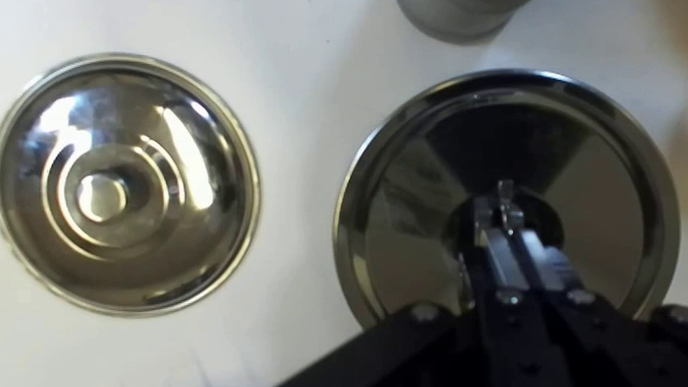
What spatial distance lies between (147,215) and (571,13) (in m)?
0.161

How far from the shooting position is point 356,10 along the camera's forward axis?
0.670 feet

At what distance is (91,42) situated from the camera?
0.695 feet

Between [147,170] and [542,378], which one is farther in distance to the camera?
[147,170]

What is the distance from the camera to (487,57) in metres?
0.202

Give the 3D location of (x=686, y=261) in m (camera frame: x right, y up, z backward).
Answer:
(0.124, -0.025, -0.207)

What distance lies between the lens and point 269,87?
0.210m

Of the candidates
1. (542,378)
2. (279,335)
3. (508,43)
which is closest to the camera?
(542,378)

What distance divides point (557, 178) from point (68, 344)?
184mm

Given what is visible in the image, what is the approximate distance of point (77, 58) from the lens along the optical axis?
8.36 inches

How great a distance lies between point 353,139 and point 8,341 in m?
0.147

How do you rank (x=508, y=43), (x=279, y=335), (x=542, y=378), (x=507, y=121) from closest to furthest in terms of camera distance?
1. (x=542, y=378)
2. (x=507, y=121)
3. (x=508, y=43)
4. (x=279, y=335)

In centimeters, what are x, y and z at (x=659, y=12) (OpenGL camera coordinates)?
(10.7, 6.1, -19.6)

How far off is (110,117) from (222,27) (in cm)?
4.8

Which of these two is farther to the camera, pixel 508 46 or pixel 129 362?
pixel 129 362

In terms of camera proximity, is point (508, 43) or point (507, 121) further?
point (508, 43)

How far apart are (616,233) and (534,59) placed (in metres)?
0.065

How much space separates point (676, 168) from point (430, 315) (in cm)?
13.4

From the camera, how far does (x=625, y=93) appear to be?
20.0 centimetres

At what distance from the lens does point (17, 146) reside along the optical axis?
0.216 m

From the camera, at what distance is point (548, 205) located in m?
0.182

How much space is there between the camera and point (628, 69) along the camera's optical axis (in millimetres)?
199

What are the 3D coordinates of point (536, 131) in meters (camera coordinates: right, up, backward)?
(0.059, 0.019, -0.179)
